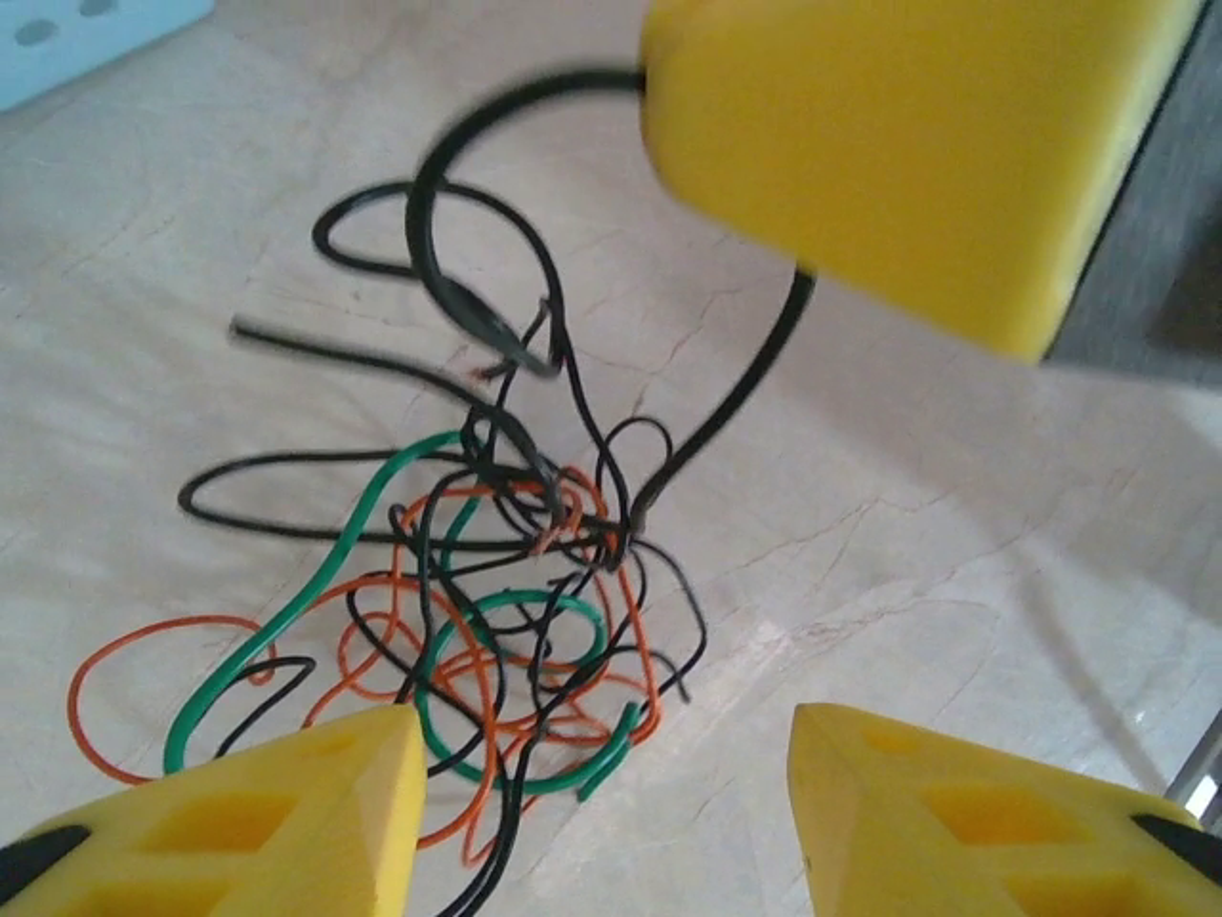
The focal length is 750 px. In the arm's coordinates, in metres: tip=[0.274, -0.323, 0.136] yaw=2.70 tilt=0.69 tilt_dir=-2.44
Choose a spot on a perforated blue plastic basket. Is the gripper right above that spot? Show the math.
Perforated blue plastic basket: pixel (52, 39)
Spot straight below the gripper: (463, 661)
Error right in the image ≈ -0.100 m
Error up in the image ≈ 0.141 m
Image right, in the arm's axes = (cos(yaw), sin(yaw)) = (cos(2.70), sin(2.70)) = (-0.904, 0.427)
Image up, in the arm's axes = (-sin(yaw), cos(yaw)) = (-0.427, -0.904)
Move = error right × image right + error up × image up = -0.100 × (-0.904, 0.427) + 0.141 × (-0.427, -0.904) = (0.030, -0.170) m
Goal = tip + move = (0.274, -0.323) + (0.030, -0.170) = (0.304, -0.493) m
Length of the move = √(0.030² + (-0.170)²) = 0.173 m
Lined up (within 0.02 m)? 0.173 ≥ 0.02, so no
